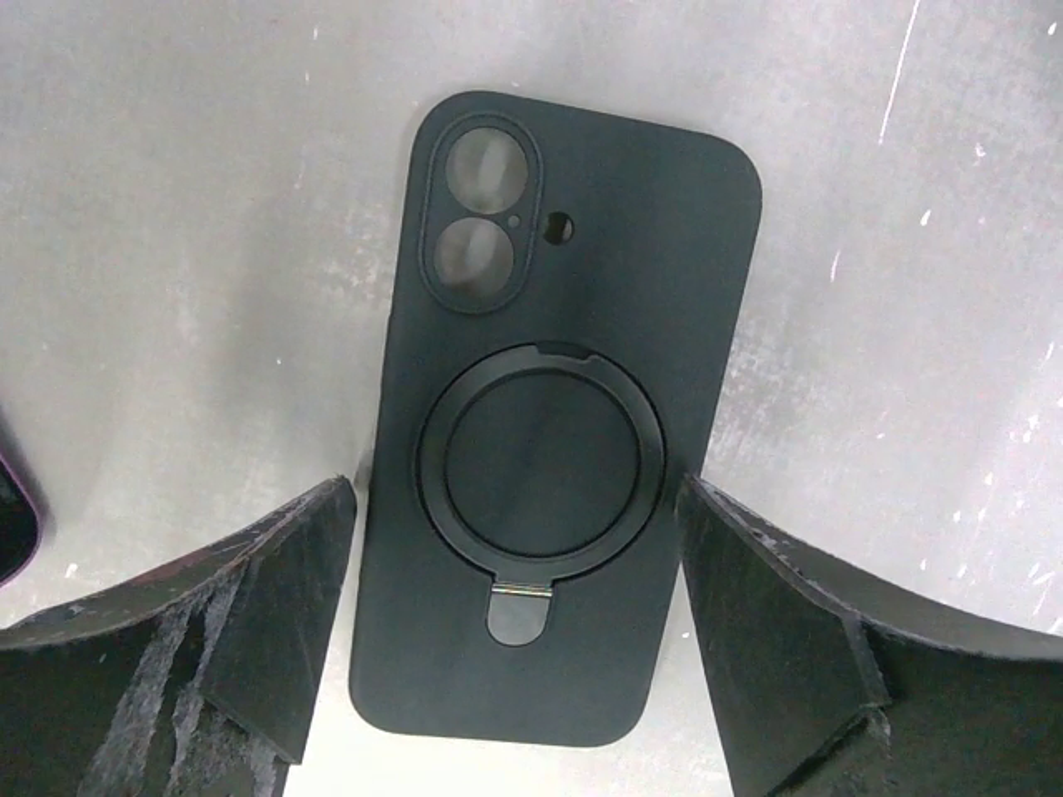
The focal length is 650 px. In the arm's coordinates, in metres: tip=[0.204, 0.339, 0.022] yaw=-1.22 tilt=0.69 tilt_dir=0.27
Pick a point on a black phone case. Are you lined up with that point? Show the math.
Black phone case: at (548, 405)
Where the gripper would land if it went straight down: (515, 492)
Gap right in the image ~ 0.008 m
Gap up in the image ~ 0.021 m
Image right, in the arm's axes = (cos(yaw), sin(yaw)) = (cos(-1.22), sin(-1.22)) = (0.344, -0.939)
Image up, in the arm's axes = (-sin(yaw), cos(yaw)) = (0.939, 0.344)
Move = gap right * image right + gap up * image up = 0.008 * (0.344, -0.939) + 0.021 * (0.939, 0.344) = (0.022, 0.000) m
Goal = tip + move = (0.204, 0.339) + (0.022, 0.000) = (0.226, 0.339) m
Distance to move = sqrt(0.022**2 + 0.000**2) = 0.022 m
Lined up (within 0.02 m)? 0.022 >= 0.02, so no
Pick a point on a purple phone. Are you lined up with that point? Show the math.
Purple phone: at (20, 523)
Where the gripper would land if it went straight down: (515, 492)
Gap right in the image ~ -0.113 m
Gap up in the image ~ -0.008 m
Image right, in the arm's axes = (cos(yaw), sin(yaw)) = (cos(-1.22), sin(-1.22)) = (0.344, -0.939)
Image up, in the arm's axes = (-sin(yaw), cos(yaw)) = (0.939, 0.344)
Move = gap right * image right + gap up * image up = -0.113 * (0.344, -0.939) + (-0.008) * (0.939, 0.344) = (-0.046, 0.103) m
Goal = tip + move = (0.204, 0.339) + (-0.046, 0.103) = (0.158, 0.442) m
Distance to move = sqrt((-0.046)**2 + 0.103**2) = 0.113 m
Lined up (within 0.02 m)? 0.113 >= 0.02, so no
